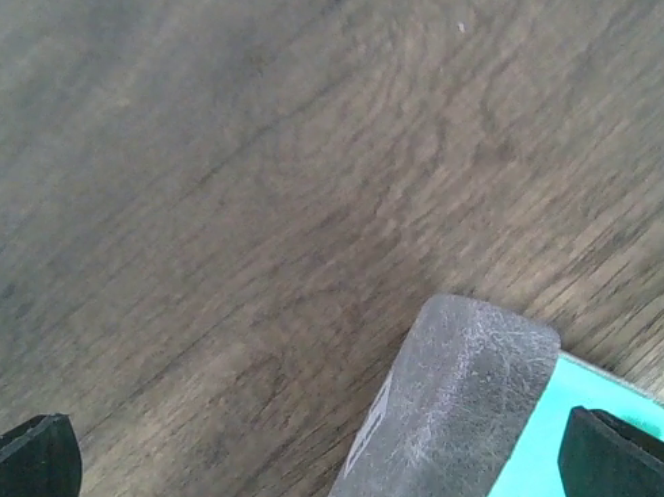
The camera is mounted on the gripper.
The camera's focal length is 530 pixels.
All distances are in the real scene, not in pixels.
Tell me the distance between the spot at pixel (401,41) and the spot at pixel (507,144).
My estimate is 5.3 centimeters.
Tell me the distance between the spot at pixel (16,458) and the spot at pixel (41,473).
My estimate is 0.8 centimeters.
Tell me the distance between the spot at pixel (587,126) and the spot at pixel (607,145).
My estimate is 0.9 centimeters.
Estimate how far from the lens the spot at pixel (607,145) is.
18.1 centimeters or so.
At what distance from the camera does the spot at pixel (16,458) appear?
Maybe 7.5 centimeters.
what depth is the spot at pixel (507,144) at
18.4 centimeters.
